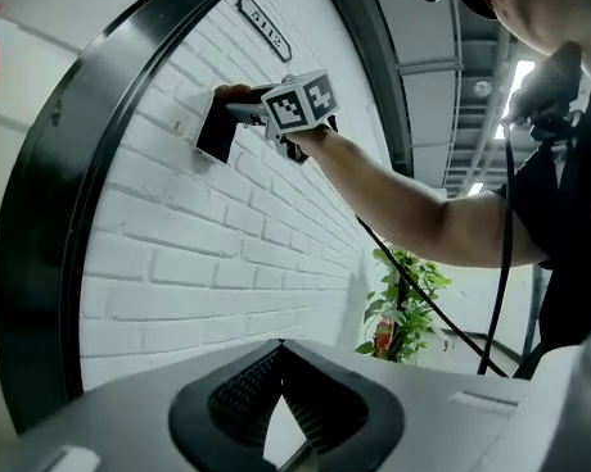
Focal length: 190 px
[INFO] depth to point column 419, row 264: 136.5 cm
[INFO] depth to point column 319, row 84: 22.5 cm
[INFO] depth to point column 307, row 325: 73.5 cm
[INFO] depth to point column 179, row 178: 30.1 cm
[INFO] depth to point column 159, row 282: 27.5 cm
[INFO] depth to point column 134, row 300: 23.6 cm
